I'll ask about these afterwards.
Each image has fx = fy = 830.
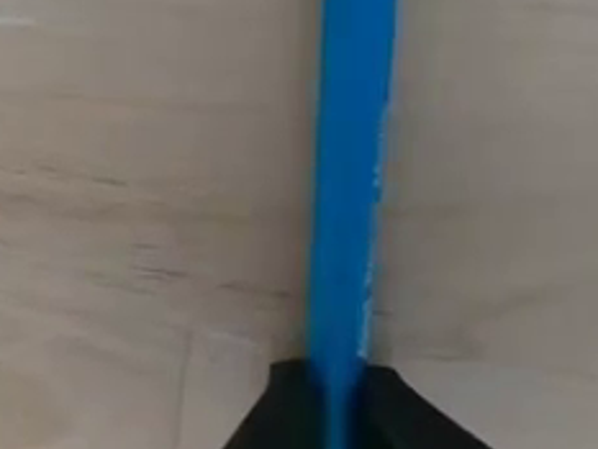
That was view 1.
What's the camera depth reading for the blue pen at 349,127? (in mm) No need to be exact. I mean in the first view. about 92 mm
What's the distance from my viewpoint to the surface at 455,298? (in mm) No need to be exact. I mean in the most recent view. about 104 mm
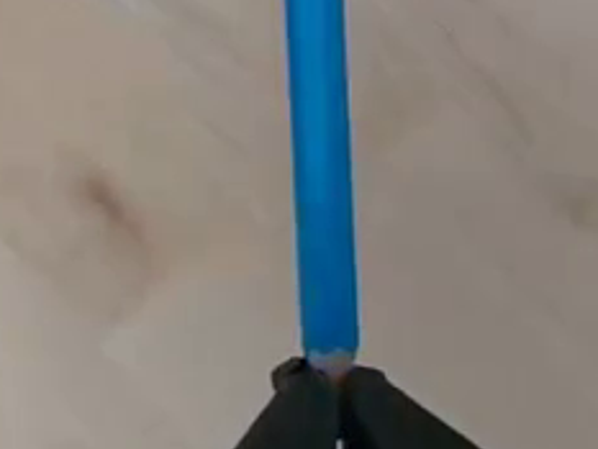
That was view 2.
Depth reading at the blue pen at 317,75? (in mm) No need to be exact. about 103 mm
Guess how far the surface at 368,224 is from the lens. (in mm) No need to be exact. about 166 mm
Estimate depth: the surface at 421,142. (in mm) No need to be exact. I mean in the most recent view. about 161 mm
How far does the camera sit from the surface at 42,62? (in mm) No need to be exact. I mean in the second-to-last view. about 92 mm
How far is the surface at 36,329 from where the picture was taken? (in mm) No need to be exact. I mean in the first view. about 106 mm
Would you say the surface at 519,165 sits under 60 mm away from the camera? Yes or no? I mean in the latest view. no
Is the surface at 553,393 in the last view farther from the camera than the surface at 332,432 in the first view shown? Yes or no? yes
